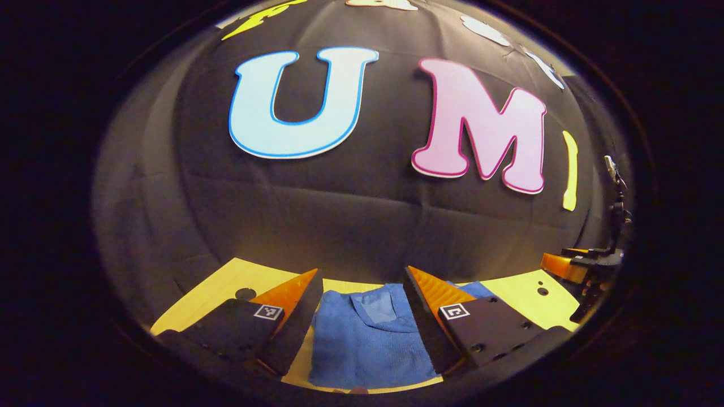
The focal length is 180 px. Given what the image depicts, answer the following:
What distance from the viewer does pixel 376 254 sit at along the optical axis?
1.257ft

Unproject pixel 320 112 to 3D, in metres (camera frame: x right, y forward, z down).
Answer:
(-0.075, 0.284, -0.201)

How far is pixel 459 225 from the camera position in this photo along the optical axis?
35.6cm

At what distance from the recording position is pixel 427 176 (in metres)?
0.323

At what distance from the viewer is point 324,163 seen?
319 millimetres

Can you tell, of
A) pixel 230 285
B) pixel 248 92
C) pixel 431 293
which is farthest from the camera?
pixel 230 285

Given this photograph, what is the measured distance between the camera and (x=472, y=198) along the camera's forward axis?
333 millimetres

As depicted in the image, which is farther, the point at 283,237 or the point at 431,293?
the point at 283,237

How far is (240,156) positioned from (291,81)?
0.209 meters

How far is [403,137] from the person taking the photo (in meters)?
0.302

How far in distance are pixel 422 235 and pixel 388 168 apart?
17.5cm

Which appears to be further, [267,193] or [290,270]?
[290,270]

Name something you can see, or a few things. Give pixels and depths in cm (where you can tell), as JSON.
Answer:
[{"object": "pale wooden table", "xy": [512, 294]}, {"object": "black cloth wall", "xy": [339, 220], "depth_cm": 35.6}, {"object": "blue knitted garment", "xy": [370, 339]}]

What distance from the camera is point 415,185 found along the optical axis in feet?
1.084

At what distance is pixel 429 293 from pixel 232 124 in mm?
463

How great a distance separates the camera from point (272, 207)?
1.140 ft

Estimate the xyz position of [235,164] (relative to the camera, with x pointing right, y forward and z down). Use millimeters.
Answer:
(-277, 315, -108)

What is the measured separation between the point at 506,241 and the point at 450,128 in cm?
36.9
